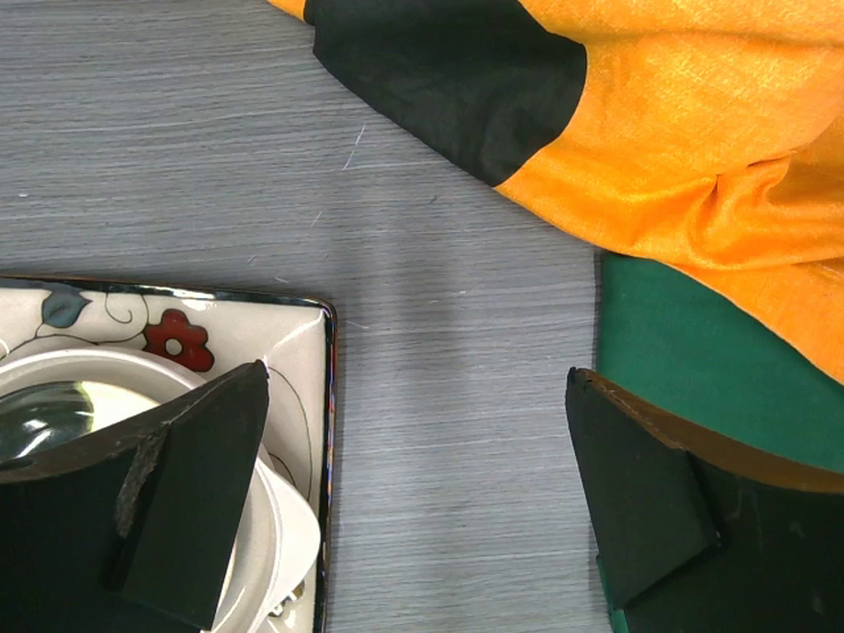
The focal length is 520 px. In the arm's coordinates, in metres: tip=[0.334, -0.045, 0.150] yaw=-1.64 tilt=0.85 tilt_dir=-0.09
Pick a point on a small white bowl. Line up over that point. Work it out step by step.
Small white bowl: pixel (271, 563)
Spot straight below the gripper: (413, 343)
Offset right in the picture ≈ -0.067 m
Offset up in the picture ≈ -0.103 m
Picture right, in the arm's axes = (cos(yaw), sin(yaw)) = (cos(-1.64), sin(-1.64)) = (-0.069, -0.998)
Picture up, in the arm's axes = (-sin(yaw), cos(yaw)) = (0.998, -0.069)
Move = offset right × picture right + offset up × picture up = -0.067 × (-0.069, -0.998) + (-0.103) × (0.998, -0.069) = (-0.098, 0.074) m
Goal = tip + move = (0.334, -0.045) + (-0.098, 0.074) = (0.236, 0.029) m
Distance to move = √((-0.098)² + 0.074²) = 0.123 m
Lined up already (within 0.02 m)? 0.123 ≥ 0.02, so no
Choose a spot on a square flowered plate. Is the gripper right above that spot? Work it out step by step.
Square flowered plate: pixel (209, 330)
Spot straight below the gripper: (413, 343)
Offset right in the picture ≈ -0.105 m
Offset up in the picture ≈ 0.007 m
Picture right, in the arm's axes = (cos(yaw), sin(yaw)) = (cos(-1.64), sin(-1.64)) = (-0.069, -0.998)
Picture up, in the arm's axes = (-sin(yaw), cos(yaw)) = (0.998, -0.069)
Move = offset right × picture right + offset up × picture up = -0.105 × (-0.069, -0.998) + 0.007 × (0.998, -0.069) = (0.014, 0.104) m
Goal = tip + move = (0.334, -0.045) + (0.014, 0.104) = (0.348, 0.059) m
Distance to move = √(0.014² + 0.104²) = 0.105 m
Lined up (within 0.02 m)? 0.105 ≥ 0.02, so no
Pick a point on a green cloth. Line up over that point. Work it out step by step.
Green cloth: pixel (678, 346)
Spot straight below the gripper: (413, 343)
Offset right in the picture ≈ 0.137 m
Offset up in the picture ≈ 0.000 m
Picture right, in the arm's axes = (cos(yaw), sin(yaw)) = (cos(-1.64), sin(-1.64)) = (-0.069, -0.998)
Picture up, in the arm's axes = (-sin(yaw), cos(yaw)) = (0.998, -0.069)
Move = offset right × picture right + offset up × picture up = 0.137 × (-0.069, -0.998) + 0.000 × (0.998, -0.069) = (-0.009, -0.137) m
Goal = tip + move = (0.334, -0.045) + (-0.009, -0.137) = (0.325, -0.182) m
Distance to move = √((-0.009)² + (-0.137)²) = 0.137 m
Lined up already (within 0.02 m)? 0.137 ≥ 0.02, so no
